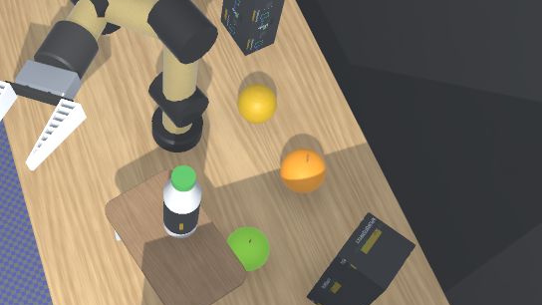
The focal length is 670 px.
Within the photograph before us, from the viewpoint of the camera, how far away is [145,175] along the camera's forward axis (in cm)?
108.2

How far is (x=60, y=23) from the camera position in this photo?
889 millimetres

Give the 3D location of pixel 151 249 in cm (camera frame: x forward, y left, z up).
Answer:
(92.1, 16.5, -13.5)

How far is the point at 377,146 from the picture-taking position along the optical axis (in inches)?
71.85

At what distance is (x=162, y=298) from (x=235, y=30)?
0.525m

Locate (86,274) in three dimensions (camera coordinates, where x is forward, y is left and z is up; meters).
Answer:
(0.992, 0.279, -0.184)

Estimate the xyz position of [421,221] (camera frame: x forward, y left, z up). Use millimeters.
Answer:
(1709, -372, -173)

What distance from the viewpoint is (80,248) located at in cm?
100.9

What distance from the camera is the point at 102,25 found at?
927mm

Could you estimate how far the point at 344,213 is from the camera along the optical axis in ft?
3.620

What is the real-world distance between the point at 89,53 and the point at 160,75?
0.143 m

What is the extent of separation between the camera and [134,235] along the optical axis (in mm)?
927

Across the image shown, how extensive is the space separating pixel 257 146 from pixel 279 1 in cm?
24.0

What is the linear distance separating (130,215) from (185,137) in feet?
0.643

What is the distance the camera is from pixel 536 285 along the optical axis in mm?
1352

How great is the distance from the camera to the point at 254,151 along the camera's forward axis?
1.133 m
